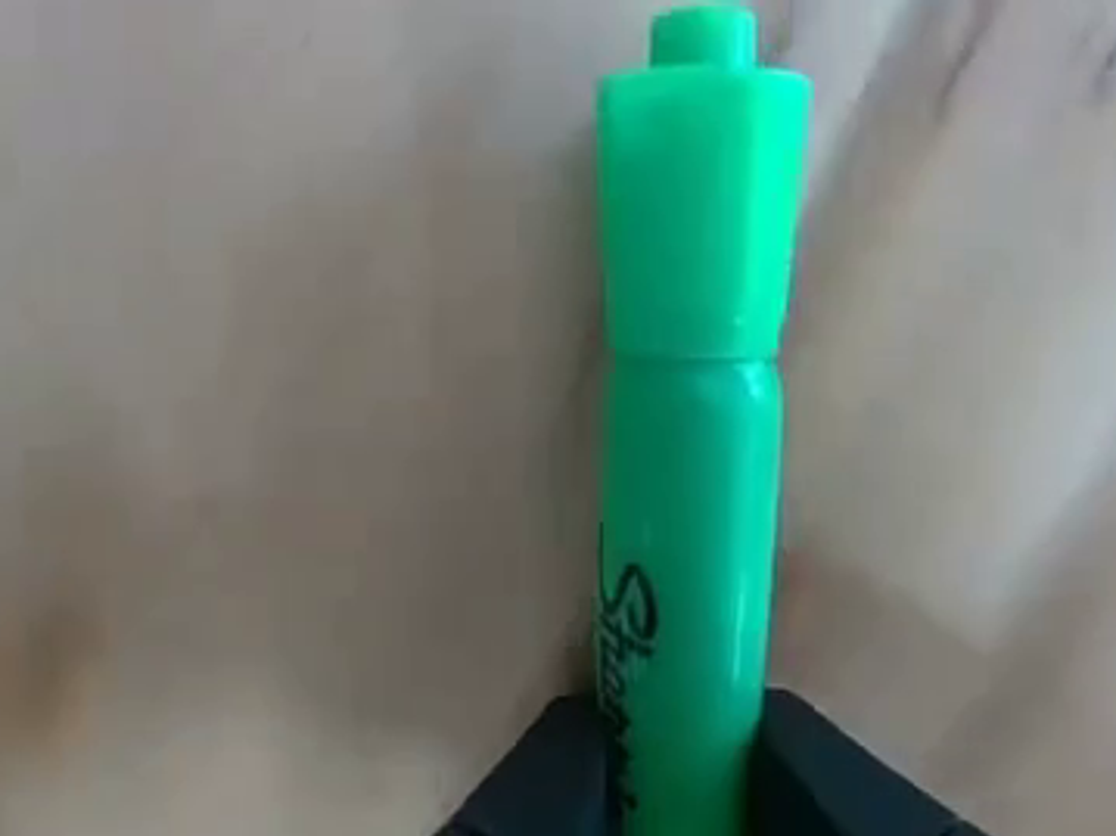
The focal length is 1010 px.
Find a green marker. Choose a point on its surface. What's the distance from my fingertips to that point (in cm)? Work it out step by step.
Where the fingertips would meet: at (684, 732), depth ≈ 10.9 cm
Green marker: at (700, 119), depth ≈ 8.1 cm
Ahead = object depth - fingertip depth = 8.1 - 10.9 = -2.8 cm
Right of the fingertips ≈ -0.1 cm
Down from the fingertips ≈ -5.4 cm
Distance = sqrt(ahead^2 + right^2 + down^2) = sqrt((-2.8)^2 + (-0.1)^2 + (-5.4)^2) = 6.1 cm
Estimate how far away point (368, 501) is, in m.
0.098
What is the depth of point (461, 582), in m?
0.101
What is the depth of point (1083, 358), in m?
0.105
